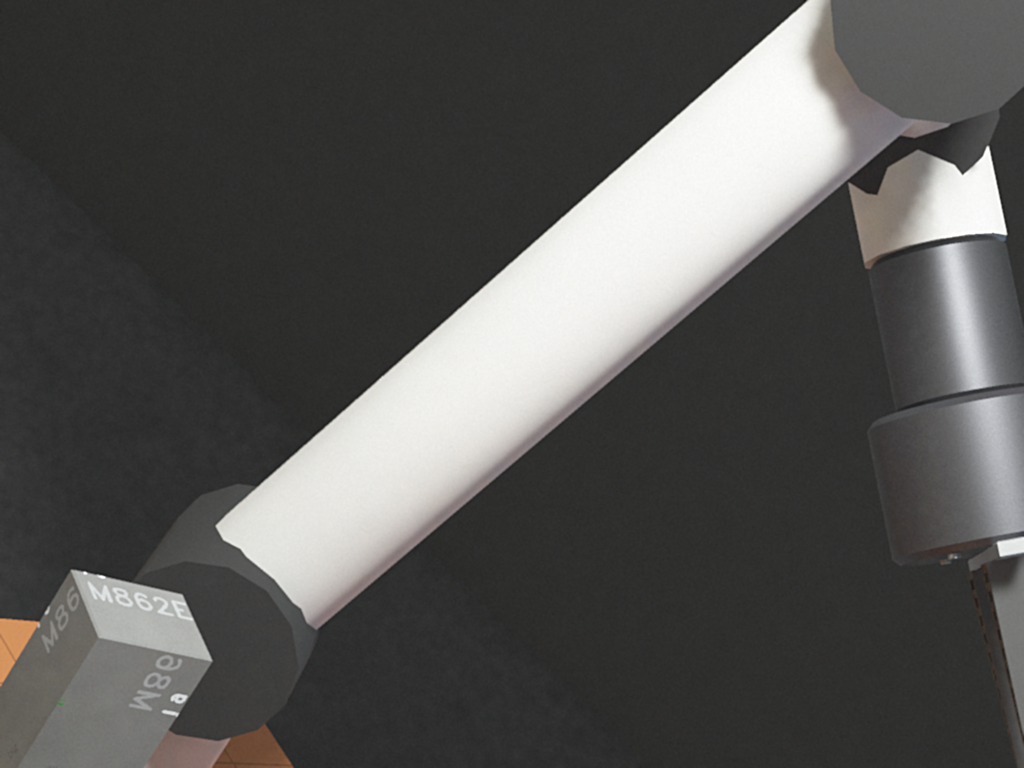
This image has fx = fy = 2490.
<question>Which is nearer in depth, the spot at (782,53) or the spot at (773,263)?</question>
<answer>spot at (782,53)</answer>
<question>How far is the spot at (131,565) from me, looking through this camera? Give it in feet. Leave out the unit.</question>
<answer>10.3</answer>
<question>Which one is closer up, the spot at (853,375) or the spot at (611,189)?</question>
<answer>spot at (611,189)</answer>
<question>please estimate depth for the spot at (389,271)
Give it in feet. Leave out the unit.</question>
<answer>12.0</answer>
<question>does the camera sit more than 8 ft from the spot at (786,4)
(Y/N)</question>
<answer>Y.</answer>
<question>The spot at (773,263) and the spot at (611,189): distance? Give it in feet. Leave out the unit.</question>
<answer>8.1</answer>
